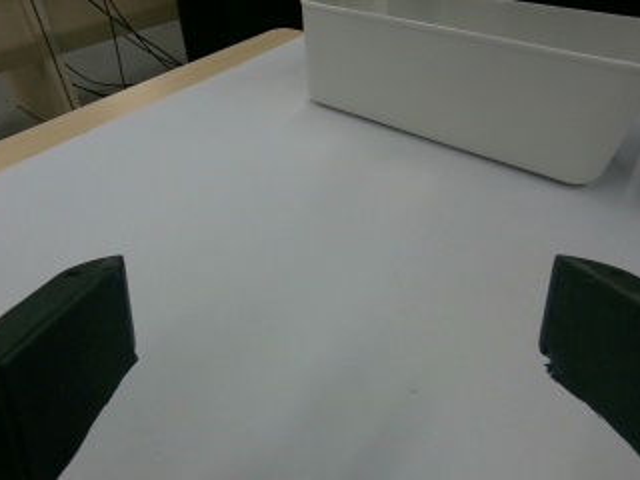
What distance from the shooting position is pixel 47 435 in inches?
2.46

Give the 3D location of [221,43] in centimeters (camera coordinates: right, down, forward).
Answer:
(-32.3, -64.1, 139.4)

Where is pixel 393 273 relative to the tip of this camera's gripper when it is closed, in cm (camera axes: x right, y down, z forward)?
(4.0, 1.3, 15.5)

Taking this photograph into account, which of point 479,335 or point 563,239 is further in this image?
point 563,239

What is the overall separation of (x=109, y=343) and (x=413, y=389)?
16.7cm

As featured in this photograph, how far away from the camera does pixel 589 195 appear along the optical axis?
0.333 metres

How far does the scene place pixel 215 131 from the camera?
0.396 meters

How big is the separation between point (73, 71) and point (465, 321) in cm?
226.3

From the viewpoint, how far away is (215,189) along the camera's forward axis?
33.0cm

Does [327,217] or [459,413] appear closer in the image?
[459,413]

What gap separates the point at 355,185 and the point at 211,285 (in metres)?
0.140

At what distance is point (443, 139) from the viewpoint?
36.9cm

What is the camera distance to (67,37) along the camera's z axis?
1453mm

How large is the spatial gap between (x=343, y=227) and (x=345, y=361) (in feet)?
0.344

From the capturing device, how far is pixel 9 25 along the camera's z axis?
1328 mm

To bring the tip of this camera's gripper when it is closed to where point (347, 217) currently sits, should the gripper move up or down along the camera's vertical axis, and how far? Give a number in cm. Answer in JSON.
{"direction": "up", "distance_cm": 2.4}

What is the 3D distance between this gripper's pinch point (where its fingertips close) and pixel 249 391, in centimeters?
12.1

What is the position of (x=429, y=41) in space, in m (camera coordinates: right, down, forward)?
(0.081, -0.149, 0.328)

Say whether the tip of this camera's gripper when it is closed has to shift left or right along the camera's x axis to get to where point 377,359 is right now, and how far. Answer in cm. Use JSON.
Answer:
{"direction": "right", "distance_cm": 2.4}

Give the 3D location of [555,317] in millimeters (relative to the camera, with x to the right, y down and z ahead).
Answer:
(51, 17, 95)

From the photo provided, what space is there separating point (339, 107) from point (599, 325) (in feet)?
1.184

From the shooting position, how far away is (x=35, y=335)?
61mm

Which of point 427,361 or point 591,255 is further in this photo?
point 591,255

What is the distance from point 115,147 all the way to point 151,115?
64 millimetres

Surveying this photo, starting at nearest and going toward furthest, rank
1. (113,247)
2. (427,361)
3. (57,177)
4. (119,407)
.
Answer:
(119,407) < (427,361) < (113,247) < (57,177)

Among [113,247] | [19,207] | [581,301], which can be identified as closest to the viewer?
[581,301]

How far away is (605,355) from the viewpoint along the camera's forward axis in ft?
0.271
